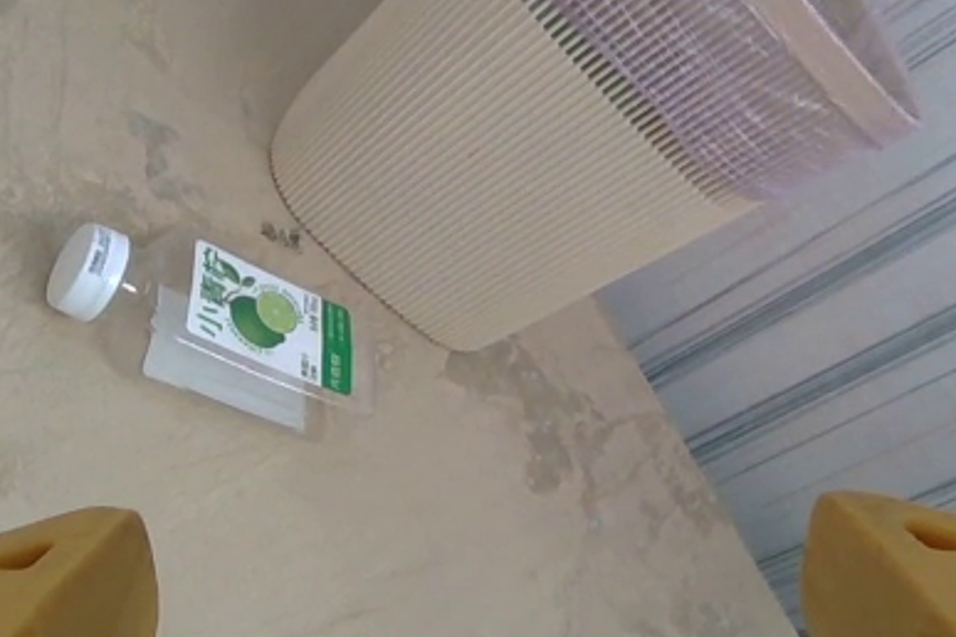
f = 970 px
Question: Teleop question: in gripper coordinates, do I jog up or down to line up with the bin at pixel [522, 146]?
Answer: Down

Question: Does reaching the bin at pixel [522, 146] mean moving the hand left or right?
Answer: Right

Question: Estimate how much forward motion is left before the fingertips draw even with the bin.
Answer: 14.1 inches

